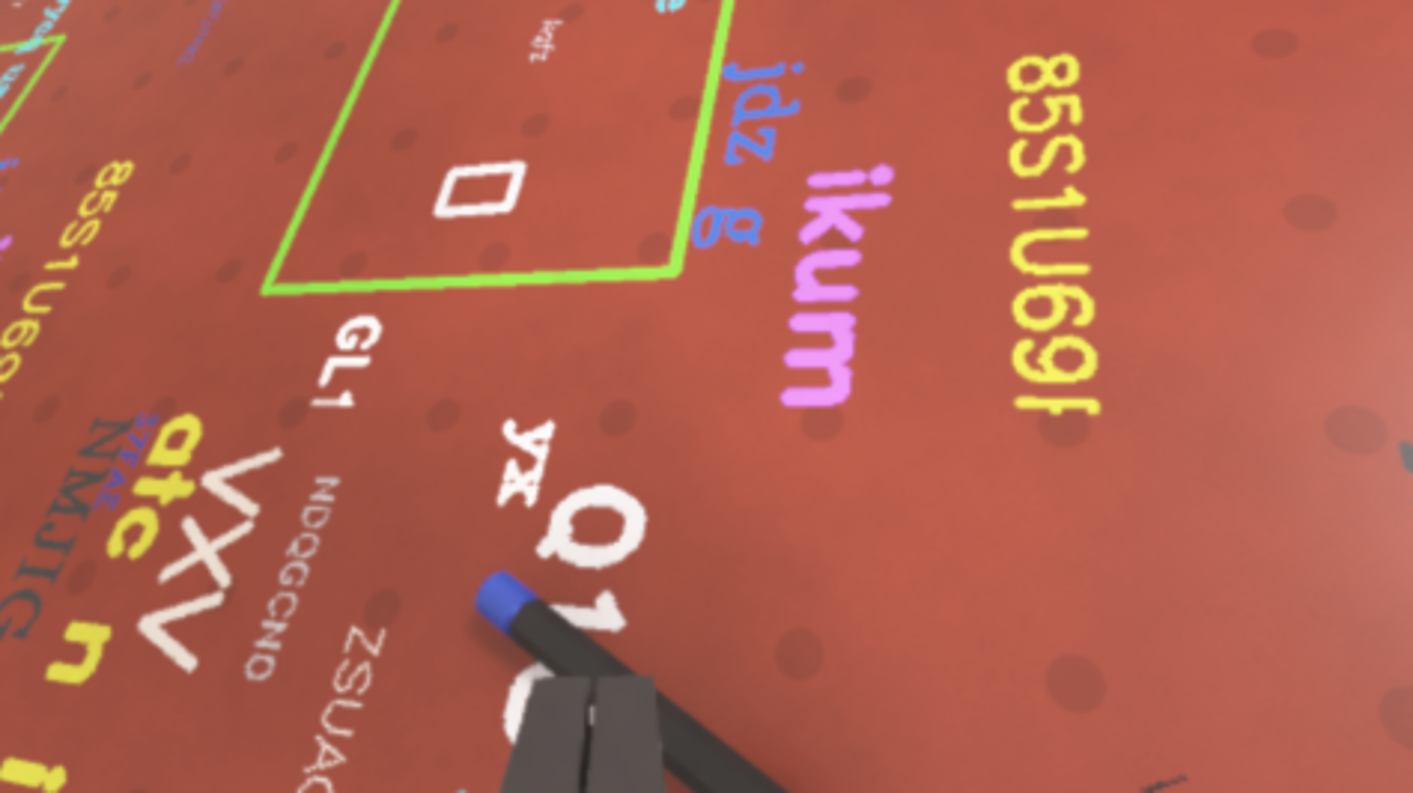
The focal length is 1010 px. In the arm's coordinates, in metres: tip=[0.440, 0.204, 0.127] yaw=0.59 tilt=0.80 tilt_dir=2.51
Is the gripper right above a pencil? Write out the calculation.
Pencil: at (684, 734)
Where the gripper would land if lowered vertically: (660, 757)
Error right in the picture ≈ 0.004 m
Error up in the picture ≈ 0.003 m
Picture right, in the arm's axes = (cos(yaw), sin(yaw)) = (cos(0.59), sin(0.59)) = (0.831, 0.556)
Picture up, in the arm's axes = (-sin(yaw), cos(yaw)) = (-0.556, 0.831)
Move = error right × picture right + error up × picture up = 0.004 × (0.831, 0.556) + 0.003 × (-0.556, 0.831) = (0.002, 0.005) m
Target = tip + move = (0.440, 0.204) + (0.002, 0.005) = (0.442, 0.209) m
Distance to move = √(0.002² + 0.005²) = 0.005 m
Lined up (within 0.02 m)? 0.005 < 0.02, so yes
